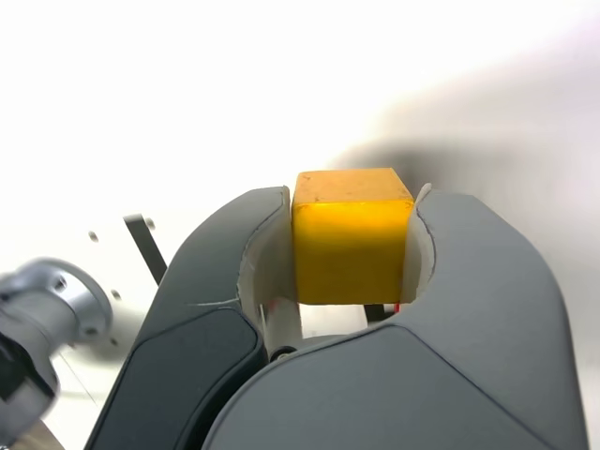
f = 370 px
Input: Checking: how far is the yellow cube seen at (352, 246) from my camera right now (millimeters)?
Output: 115 millimeters
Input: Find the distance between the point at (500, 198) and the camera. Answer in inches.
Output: 10.4 inches
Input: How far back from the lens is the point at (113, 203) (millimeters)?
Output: 321 millimeters
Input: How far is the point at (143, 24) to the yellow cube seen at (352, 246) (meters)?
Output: 0.233 meters
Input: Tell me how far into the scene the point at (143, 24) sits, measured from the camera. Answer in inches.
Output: 9.8 inches
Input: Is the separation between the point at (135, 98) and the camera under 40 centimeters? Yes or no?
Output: yes
